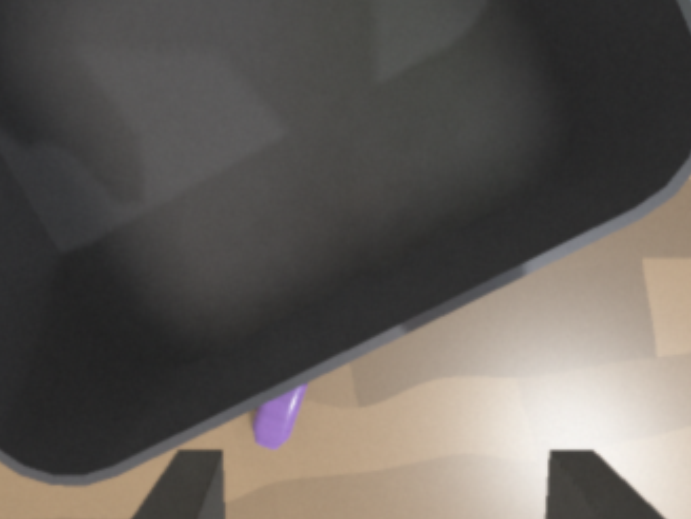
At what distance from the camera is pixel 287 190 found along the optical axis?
235 mm

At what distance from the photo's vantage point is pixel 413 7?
0.224 m

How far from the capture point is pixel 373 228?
236 millimetres

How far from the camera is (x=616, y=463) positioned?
0.827 feet

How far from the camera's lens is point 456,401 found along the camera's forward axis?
0.820 ft

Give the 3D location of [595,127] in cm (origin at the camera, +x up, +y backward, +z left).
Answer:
(4.2, -21.3, -7.9)

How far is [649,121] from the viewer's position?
17.2 centimetres

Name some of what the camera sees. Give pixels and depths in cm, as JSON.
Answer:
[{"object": "plug", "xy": [277, 418], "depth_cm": 24.4}, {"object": "bin", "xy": [186, 60], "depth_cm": 22.9}]

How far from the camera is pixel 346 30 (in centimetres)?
22.6

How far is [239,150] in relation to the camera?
9.18 inches
